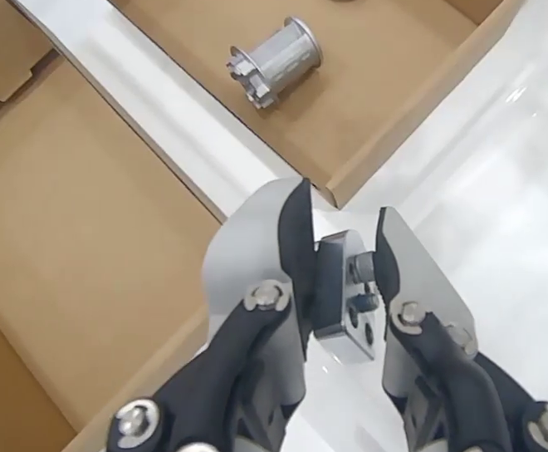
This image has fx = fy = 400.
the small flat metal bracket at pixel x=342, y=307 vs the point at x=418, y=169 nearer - The small flat metal bracket at pixel x=342, y=307
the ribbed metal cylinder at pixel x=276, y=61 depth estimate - 11.3 in
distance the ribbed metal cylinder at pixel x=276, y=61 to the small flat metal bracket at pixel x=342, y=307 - 8.8 in
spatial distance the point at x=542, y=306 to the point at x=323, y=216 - 7.1 in
